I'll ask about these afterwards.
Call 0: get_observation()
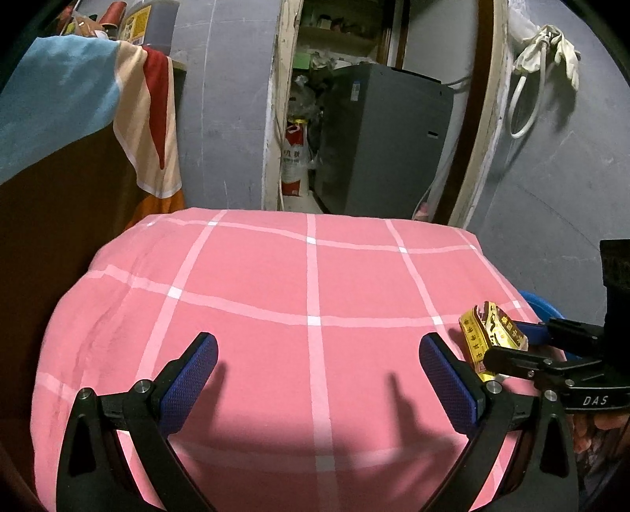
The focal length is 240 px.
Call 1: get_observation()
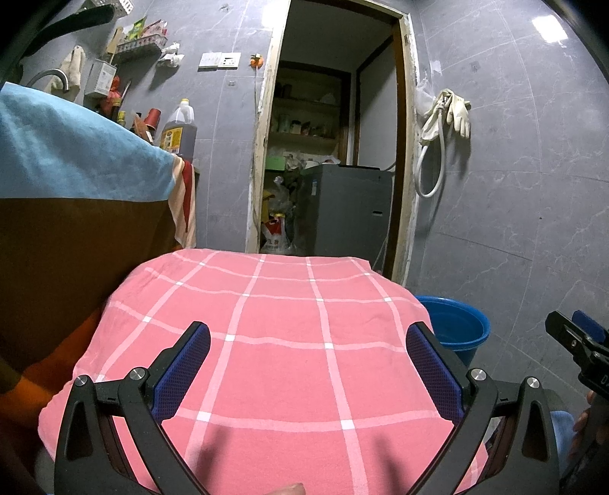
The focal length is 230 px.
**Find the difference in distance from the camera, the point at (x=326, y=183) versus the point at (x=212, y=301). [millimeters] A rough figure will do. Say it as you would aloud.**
Nine hundred seventy-eight millimetres

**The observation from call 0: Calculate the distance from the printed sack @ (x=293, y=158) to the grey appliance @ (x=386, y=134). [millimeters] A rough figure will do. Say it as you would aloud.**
Six hundred seventy-six millimetres

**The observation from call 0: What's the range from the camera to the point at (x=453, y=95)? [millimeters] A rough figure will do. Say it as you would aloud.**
Eight hundred twenty-five millimetres

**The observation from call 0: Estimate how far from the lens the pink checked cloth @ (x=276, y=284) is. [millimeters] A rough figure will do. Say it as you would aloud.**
One hundred ninety-six millimetres

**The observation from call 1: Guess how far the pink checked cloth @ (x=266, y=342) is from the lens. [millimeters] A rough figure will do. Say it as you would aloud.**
Two hundred thirty millimetres

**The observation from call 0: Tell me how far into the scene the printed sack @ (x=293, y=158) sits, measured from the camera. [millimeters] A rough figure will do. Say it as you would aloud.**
One thousand four hundred four millimetres

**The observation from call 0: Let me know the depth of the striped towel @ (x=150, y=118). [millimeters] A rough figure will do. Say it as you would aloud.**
Two hundred fifty-six millimetres

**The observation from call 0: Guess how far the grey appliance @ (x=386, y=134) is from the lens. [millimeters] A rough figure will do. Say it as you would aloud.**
Nine hundred four millimetres

